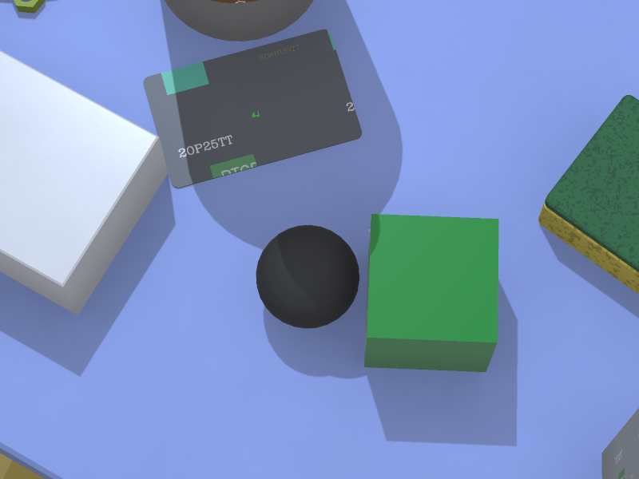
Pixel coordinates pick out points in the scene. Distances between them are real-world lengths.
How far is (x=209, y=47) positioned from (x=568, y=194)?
0.570ft

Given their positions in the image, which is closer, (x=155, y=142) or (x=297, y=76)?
(x=155, y=142)

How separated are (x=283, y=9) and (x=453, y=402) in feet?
0.607

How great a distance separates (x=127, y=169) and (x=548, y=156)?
0.185 meters

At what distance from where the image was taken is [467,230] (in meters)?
0.707

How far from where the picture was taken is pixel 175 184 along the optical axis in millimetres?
766

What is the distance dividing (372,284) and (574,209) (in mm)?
95

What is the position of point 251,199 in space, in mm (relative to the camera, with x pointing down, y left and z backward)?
(-17, 29, -765)

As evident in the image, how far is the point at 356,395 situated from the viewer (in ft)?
2.424

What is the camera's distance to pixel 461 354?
0.715 m

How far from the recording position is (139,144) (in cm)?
72.4

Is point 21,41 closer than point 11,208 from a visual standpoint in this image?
No

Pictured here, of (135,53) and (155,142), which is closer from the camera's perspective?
(155,142)

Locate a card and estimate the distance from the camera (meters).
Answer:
(252, 108), 0.776 meters

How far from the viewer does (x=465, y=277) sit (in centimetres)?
70.1

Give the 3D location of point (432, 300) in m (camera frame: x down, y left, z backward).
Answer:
(0.024, -0.045, -0.698)

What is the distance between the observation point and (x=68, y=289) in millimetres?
715

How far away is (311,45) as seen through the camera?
0.785 m
